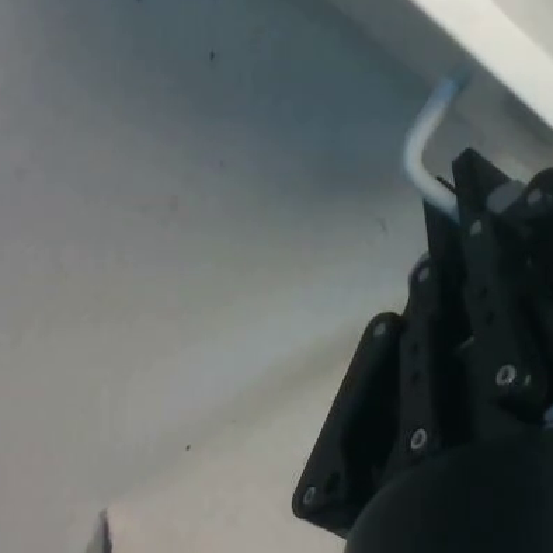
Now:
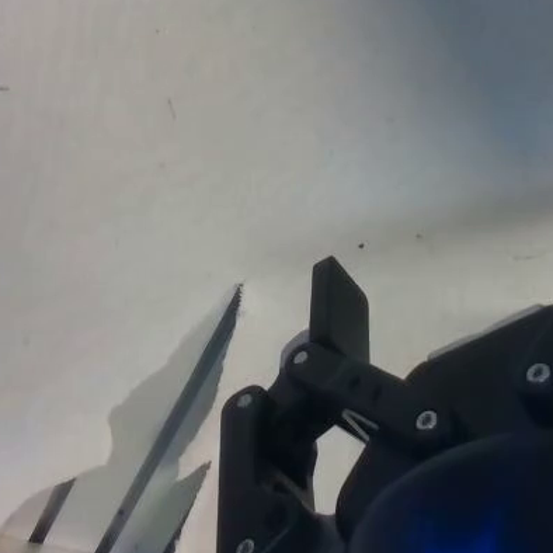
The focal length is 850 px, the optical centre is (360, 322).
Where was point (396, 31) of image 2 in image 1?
[130, 294]
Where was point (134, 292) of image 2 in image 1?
[21, 550]
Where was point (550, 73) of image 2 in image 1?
[277, 267]
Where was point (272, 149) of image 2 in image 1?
[76, 412]
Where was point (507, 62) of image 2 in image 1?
[235, 275]
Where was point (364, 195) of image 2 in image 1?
[169, 412]
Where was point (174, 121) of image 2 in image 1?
out of view
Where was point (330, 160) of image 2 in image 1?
[127, 400]
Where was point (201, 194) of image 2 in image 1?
[36, 464]
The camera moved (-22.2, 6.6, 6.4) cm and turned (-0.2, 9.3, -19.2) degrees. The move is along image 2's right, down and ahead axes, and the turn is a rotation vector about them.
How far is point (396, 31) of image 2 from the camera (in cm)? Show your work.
Same point in image 1: (130, 294)
Lens distortion: small
Without the rotation = (130, 294) rotated by (0.2, -9.3, 19.2) degrees = (1, 187)
Parallax in x = 1 - 396 = -395 px
Pixels from centre = 1 - 360 = -359 px
Depth = (focal length · move right - pixels from centre · move ahead) / parallax = (850 · (-22.2) - (-359) · 6.4) / (-395) = (-18870 - (-2297.6)) / (-395) = -16572.4 / (-395) = 42.0 cm
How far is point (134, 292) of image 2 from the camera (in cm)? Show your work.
Same point in image 1: (21, 550)
Lens distortion: small
Without the rotation = (21, 550) rotated by (0.2, -9.3, 19.2) degrees = (-212, 408)
Parallax in x = -212 - 134 = -346 px
Pixels from centre = -212 - 360 = -572 px
Depth = (focal length · move right - pixels from centre · move ahead) / parallax = (850 · (-22.2) - (-572) · 6.4) / (-346) = (-18870 - (-3660.8)) / (-346) = -15209.2 / (-346) = 44.0 cm
